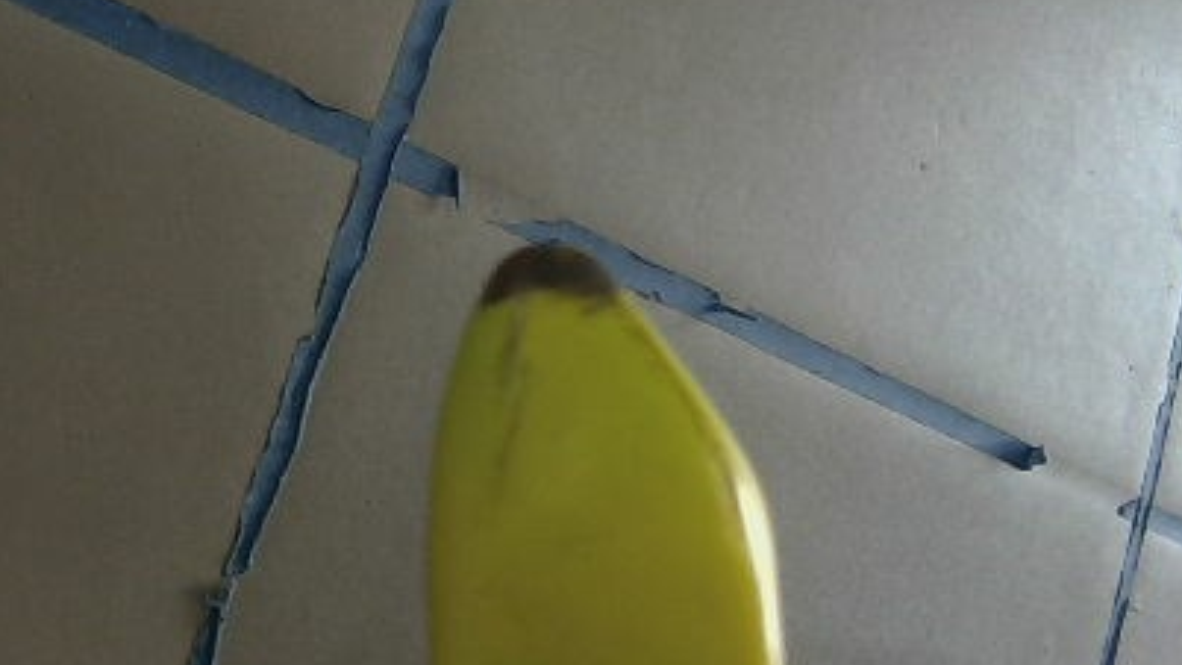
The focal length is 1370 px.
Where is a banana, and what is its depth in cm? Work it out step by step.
Position in the image: (604, 563)
Edge pixels: (431, 587), (775, 567)
Size in the image = sqrt((775 - 431)^2 + (587 - 567)^2) = 345 px
True size ≈ 3.2 cm
Depth = focal length * true size / size in the image = 1370 * 3.2 / 345 = 12.7 cm
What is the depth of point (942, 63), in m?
0.463
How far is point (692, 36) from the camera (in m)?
0.392
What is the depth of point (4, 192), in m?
0.276
